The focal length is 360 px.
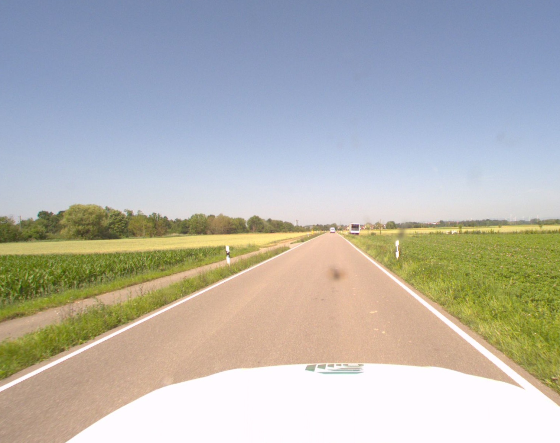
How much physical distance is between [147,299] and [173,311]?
1068 mm

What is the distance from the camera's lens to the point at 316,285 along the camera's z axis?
9718 mm

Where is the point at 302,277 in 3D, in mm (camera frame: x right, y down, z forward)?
(780, 1781, 11603)

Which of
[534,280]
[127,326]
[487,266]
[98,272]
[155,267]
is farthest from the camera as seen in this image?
[155,267]

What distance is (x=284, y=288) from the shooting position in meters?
9.73

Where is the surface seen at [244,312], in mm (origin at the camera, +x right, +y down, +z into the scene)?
(-621, 1711, 7032)

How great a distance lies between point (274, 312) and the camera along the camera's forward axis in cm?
679

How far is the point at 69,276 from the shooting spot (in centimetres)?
1375

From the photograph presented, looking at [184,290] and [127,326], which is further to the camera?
[184,290]

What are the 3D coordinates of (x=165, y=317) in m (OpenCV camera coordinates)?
(-2.14, 1.81, 7.28)

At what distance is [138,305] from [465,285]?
694 cm

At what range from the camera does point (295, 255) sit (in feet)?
74.0

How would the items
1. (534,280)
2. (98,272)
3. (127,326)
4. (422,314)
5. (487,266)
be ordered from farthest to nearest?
(98,272), (487,266), (534,280), (127,326), (422,314)

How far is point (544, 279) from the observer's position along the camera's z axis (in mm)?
10004

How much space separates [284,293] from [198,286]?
325 cm

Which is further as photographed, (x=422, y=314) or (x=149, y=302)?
(x=149, y=302)

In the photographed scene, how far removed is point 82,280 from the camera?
14.6 m

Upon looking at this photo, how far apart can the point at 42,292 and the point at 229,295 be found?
6.90 meters

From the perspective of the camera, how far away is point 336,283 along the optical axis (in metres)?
9.93

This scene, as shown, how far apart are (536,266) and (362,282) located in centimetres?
835

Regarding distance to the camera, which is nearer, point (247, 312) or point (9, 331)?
point (247, 312)

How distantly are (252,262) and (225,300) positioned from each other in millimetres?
9137

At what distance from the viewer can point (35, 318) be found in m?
9.72
